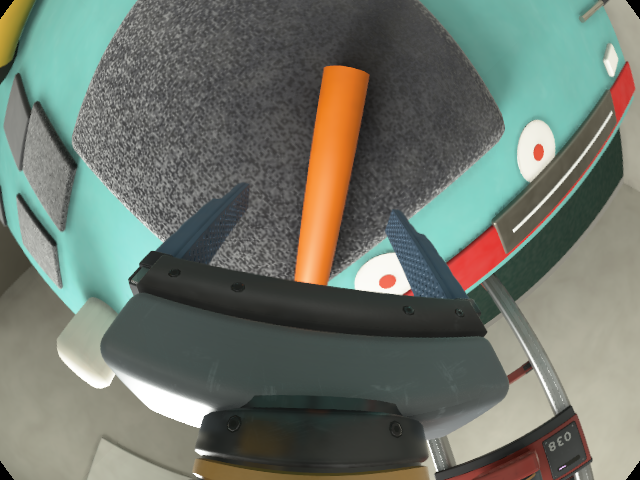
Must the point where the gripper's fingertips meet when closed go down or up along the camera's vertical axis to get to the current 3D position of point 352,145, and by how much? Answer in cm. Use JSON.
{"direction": "up", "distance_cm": 5.1}

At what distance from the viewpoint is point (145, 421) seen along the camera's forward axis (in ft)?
4.027

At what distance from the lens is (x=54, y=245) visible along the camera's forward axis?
34.1cm

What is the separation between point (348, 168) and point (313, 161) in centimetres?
3.1

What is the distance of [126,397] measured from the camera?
4.090ft

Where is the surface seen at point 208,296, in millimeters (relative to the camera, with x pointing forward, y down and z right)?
(65, 17, -34)

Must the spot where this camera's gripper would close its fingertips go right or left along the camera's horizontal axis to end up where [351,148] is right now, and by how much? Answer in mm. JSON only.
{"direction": "right", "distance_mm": 27}

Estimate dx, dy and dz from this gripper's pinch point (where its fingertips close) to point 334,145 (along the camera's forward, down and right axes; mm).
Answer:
(-25, -48, 12)

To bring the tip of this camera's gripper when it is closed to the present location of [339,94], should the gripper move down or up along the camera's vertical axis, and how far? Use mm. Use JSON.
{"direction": "up", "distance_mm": 86}

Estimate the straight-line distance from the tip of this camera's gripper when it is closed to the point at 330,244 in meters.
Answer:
0.043

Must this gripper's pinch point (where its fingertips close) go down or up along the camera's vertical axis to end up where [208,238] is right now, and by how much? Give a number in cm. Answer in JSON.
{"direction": "down", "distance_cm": 2.8}

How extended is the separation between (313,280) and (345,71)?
0.203 m

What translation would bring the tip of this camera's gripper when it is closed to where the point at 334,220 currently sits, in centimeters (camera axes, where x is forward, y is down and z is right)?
(1.2, 1.1, 1.3)

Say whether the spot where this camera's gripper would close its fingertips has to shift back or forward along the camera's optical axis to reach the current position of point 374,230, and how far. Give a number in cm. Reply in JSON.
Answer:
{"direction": "forward", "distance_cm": 5.7}

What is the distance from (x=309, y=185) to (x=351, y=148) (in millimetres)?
50

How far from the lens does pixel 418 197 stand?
0.242 m

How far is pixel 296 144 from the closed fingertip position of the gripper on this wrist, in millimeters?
70

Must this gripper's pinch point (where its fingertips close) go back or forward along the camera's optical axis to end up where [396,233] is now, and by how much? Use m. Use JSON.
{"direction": "back", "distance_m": 0.021}

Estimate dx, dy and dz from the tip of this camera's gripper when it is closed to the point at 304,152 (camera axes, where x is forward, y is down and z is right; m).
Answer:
(0.015, -0.058, -0.015)

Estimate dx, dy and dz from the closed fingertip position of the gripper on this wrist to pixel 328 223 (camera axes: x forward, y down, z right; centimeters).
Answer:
(1.0, 1.4, 0.8)
